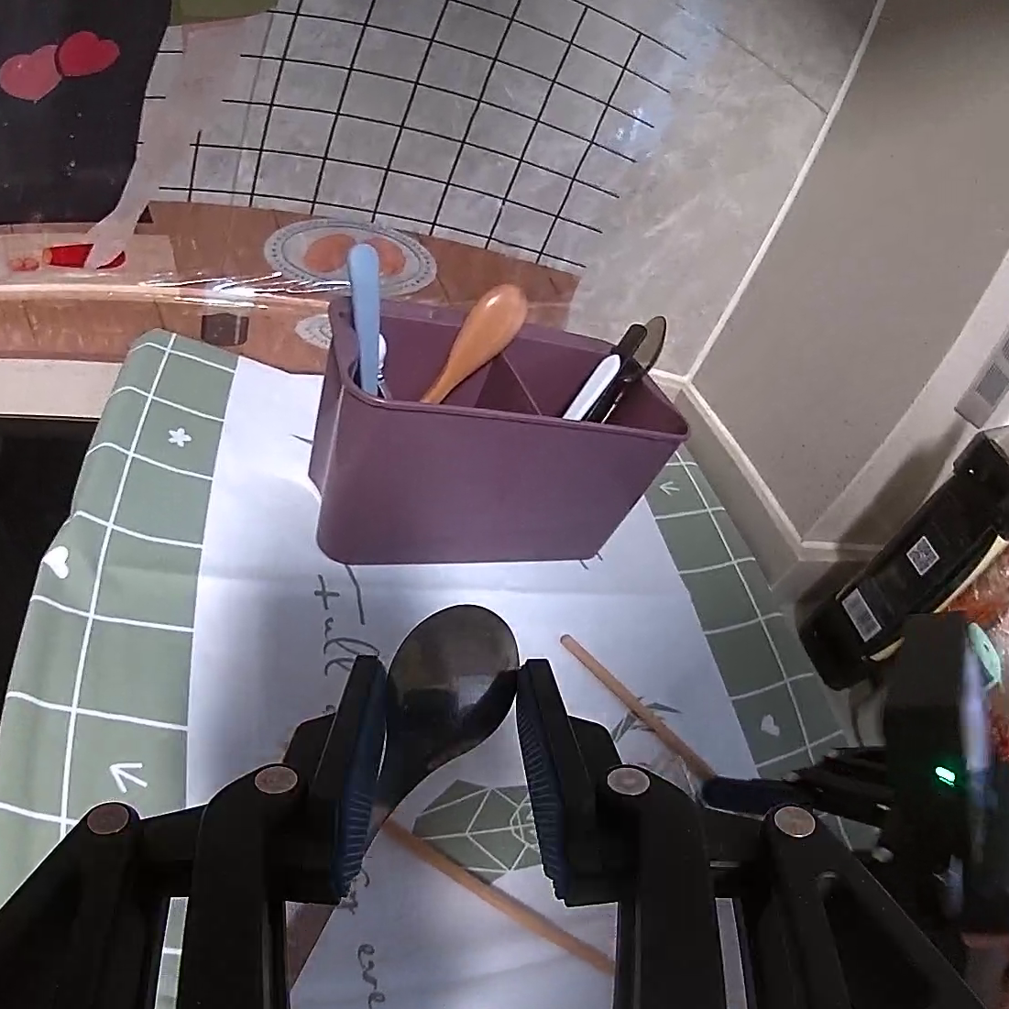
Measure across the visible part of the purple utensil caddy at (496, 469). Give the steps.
Real size ≈ 12.0 cm
Endpoints: (490, 563), (506, 346)
Size in the image = √((506 - 490)² + (563 - 346)²) = 218 px
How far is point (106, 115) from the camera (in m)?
0.223
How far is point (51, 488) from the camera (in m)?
0.249
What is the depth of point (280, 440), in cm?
33.4
